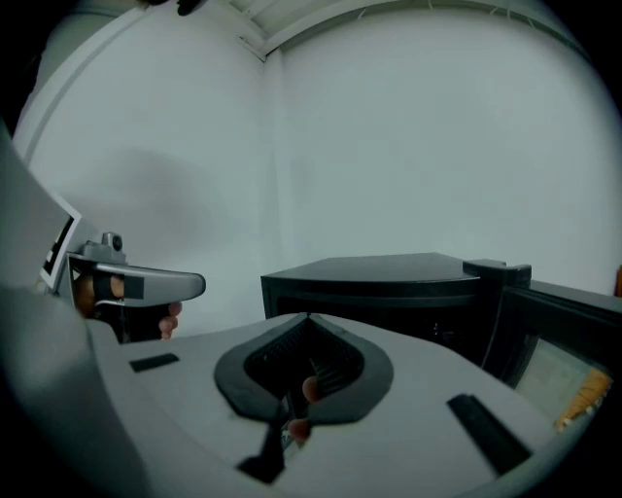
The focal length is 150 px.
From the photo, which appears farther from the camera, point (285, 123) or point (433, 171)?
point (285, 123)

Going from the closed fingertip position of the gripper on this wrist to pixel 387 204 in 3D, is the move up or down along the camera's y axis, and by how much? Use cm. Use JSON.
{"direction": "up", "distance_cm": 18.8}

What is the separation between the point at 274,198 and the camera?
63.0cm

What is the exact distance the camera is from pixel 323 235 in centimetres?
58.4

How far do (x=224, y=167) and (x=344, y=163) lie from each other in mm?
505

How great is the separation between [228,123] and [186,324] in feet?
2.886

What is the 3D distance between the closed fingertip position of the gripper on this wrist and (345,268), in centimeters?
20.1

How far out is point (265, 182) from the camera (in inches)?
25.80

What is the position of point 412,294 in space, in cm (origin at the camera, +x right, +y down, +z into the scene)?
(12.1, 6.0, 14.9)

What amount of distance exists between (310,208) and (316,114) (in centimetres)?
47.4

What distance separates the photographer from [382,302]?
0.546 feet

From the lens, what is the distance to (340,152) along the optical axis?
0.526 m

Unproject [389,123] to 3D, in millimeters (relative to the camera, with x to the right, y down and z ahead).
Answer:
(297, -459, 422)

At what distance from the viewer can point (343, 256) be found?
0.548 meters

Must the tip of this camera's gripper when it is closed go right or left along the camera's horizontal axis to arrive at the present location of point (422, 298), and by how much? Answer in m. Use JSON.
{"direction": "right", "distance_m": 0.139}

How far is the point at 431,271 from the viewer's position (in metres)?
0.176

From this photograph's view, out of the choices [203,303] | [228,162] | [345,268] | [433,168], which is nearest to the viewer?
[345,268]

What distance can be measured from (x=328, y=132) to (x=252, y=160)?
40.4cm

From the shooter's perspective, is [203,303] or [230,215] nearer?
[203,303]

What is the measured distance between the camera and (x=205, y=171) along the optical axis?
469 mm

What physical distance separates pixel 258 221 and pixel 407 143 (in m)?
0.702

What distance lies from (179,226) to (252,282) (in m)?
0.379

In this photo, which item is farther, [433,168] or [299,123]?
[299,123]

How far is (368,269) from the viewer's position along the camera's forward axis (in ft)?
0.836

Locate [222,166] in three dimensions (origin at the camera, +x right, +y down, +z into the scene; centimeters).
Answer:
(-38.1, -33.1, 53.1)

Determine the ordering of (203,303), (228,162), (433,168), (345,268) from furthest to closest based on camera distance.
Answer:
(228,162) > (203,303) > (433,168) > (345,268)

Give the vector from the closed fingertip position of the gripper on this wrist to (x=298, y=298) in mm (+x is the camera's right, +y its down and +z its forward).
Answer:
(-13, 35, 122)
